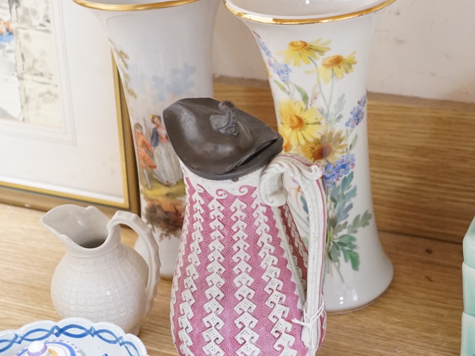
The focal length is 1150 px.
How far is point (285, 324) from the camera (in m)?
0.771
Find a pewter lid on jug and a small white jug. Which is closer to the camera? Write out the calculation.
Pewter lid on jug: pixel (219, 138), depth ≈ 73.4 cm
Small white jug: pixel (102, 267), depth ≈ 84.0 cm
Compare the depths: 73.4 < 84.0
Closer to the camera: pewter lid on jug
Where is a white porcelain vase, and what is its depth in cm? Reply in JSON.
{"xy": [326, 100], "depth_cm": 82.0}
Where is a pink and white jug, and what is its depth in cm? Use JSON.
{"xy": [244, 255], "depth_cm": 76.3}
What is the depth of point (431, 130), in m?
0.935
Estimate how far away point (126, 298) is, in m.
0.844
